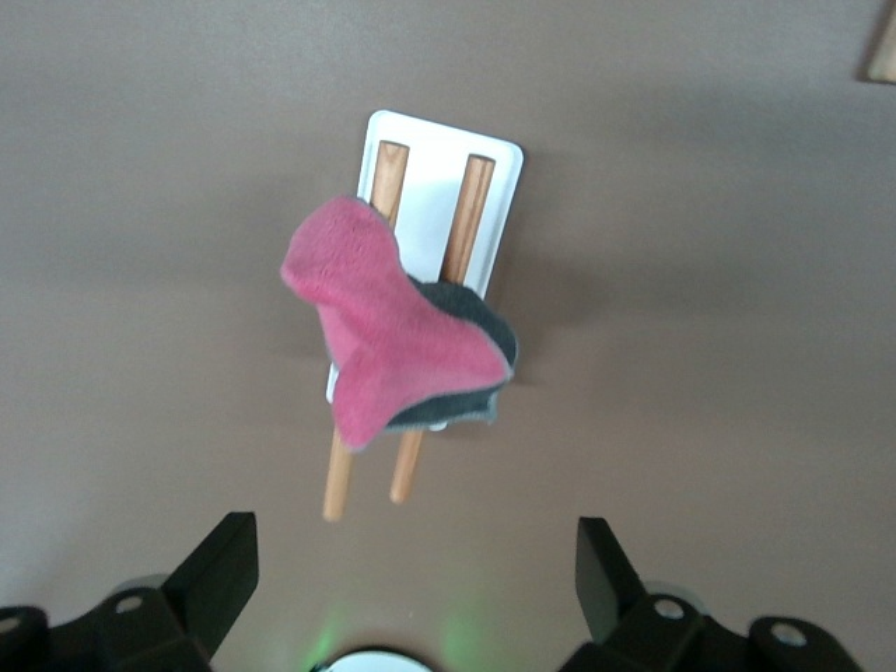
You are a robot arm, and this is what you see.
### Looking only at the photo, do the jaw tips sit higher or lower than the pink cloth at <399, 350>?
lower

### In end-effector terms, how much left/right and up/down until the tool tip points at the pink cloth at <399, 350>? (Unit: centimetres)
left 1.5 cm; up 4.9 cm

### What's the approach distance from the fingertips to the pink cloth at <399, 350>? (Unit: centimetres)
around 10.2 cm

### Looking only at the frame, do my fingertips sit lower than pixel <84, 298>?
yes

